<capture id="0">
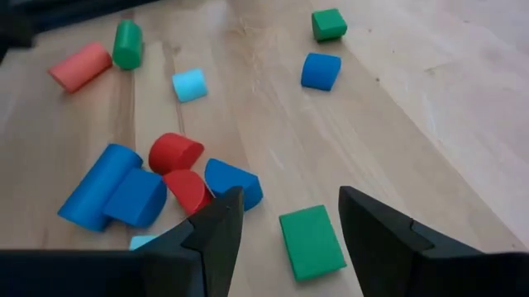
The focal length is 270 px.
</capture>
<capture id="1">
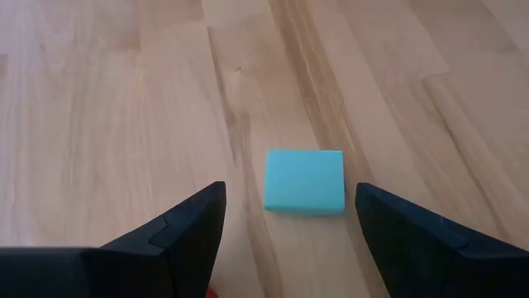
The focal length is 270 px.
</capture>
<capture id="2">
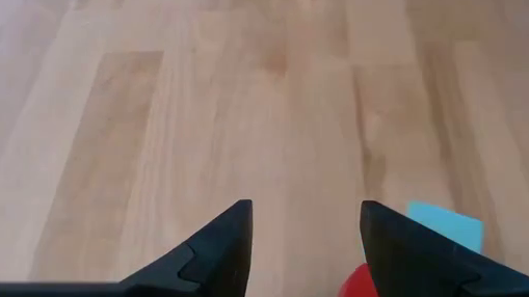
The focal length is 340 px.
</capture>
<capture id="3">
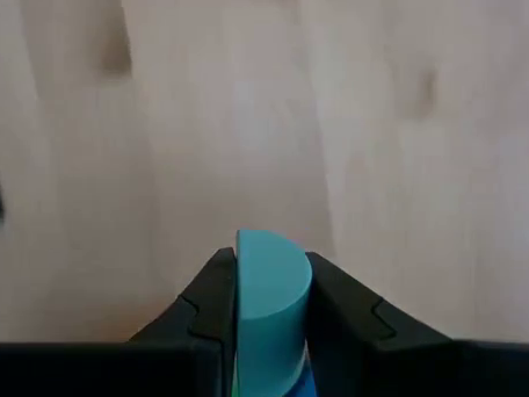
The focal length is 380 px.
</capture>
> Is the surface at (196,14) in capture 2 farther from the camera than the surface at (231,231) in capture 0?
yes
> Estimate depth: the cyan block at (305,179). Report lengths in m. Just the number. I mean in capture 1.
0.123
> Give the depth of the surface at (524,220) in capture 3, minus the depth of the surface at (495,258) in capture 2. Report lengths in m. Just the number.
0.092
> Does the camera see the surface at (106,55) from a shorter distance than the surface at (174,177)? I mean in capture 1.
no
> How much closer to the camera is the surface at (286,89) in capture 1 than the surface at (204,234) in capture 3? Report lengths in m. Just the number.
0.037
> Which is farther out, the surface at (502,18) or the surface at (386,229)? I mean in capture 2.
surface at (502,18)
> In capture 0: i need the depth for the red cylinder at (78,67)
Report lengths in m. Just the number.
0.298
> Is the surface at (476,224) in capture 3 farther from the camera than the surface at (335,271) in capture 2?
yes
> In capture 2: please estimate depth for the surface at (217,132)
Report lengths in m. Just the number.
0.221
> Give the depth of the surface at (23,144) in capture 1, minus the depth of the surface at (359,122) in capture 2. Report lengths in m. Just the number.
-0.057
